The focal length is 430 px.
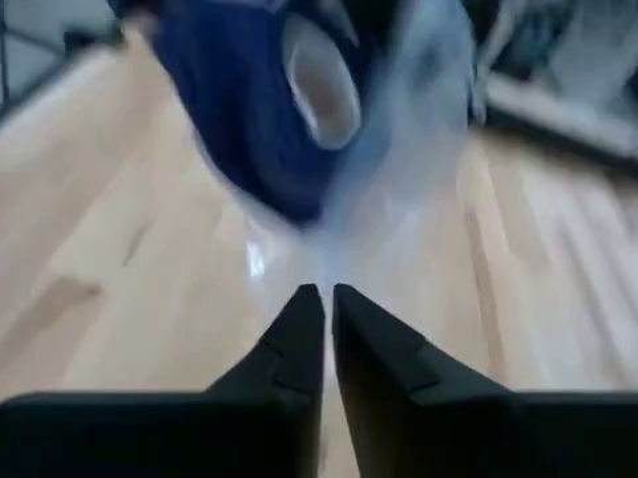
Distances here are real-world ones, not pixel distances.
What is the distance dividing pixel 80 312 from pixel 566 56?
154.63 inches

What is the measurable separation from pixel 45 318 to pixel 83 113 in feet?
0.666

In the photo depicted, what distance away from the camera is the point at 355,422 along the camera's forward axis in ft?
0.283

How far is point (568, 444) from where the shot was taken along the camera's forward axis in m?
0.037

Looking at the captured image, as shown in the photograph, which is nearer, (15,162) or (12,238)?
(12,238)

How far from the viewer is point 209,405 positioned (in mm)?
35

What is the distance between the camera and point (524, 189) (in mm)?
513

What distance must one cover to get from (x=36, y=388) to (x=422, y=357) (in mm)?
220

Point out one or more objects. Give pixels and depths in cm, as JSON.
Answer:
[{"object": "dark navy-purple fabric bandage", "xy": [246, 98], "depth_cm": 9.3}]

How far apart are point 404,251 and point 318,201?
28.1 centimetres

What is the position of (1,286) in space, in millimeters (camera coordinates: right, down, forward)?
(-185, 28, 237)

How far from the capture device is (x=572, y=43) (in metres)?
3.471

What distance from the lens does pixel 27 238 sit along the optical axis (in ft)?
0.860

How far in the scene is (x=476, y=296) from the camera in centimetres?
36.8

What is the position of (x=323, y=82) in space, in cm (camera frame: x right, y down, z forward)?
(0.1, -3.4, 9.5)

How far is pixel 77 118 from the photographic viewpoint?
0.350 meters

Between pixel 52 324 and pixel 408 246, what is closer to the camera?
pixel 52 324

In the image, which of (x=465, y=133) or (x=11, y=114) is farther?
(x=465, y=133)
